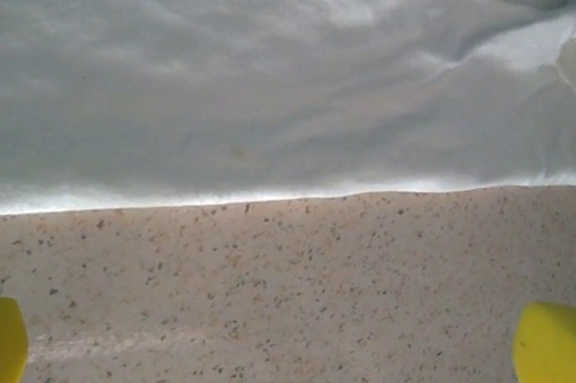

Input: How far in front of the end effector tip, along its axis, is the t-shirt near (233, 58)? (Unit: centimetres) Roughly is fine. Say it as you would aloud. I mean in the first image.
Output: Fourteen centimetres.
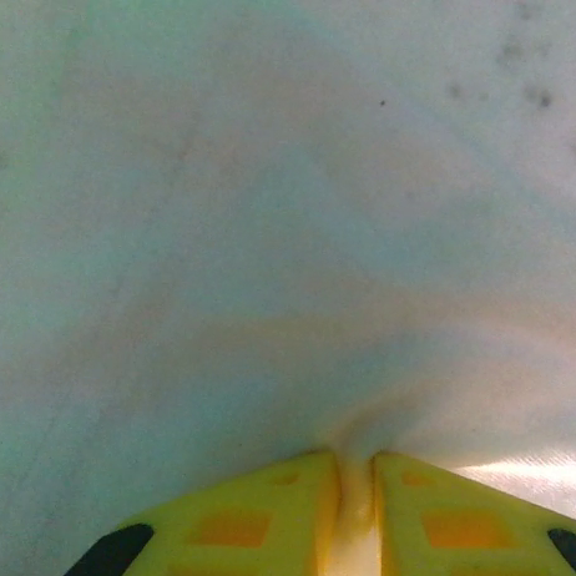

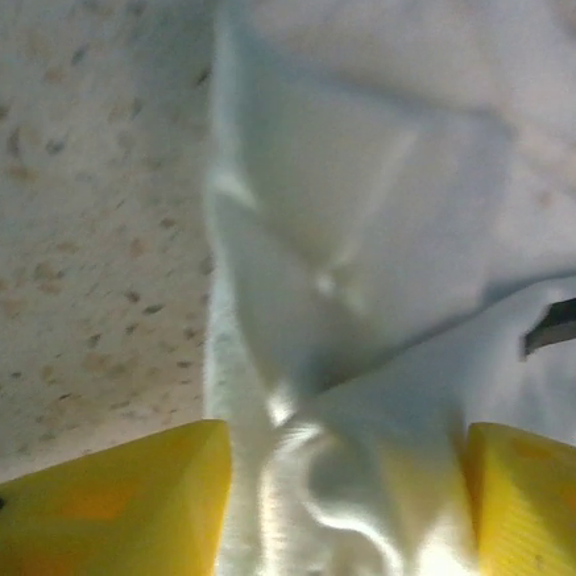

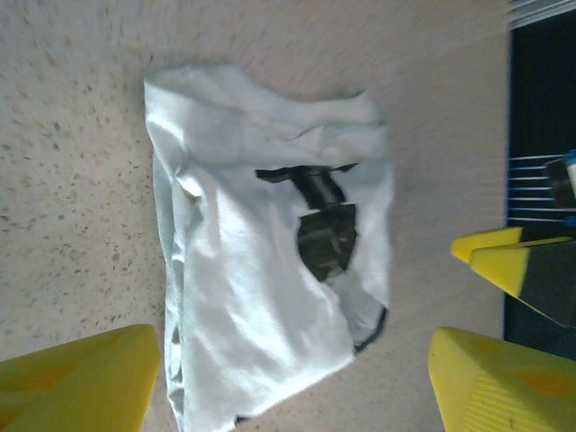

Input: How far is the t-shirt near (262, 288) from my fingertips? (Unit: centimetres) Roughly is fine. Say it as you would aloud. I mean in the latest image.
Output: Fourteen centimetres.
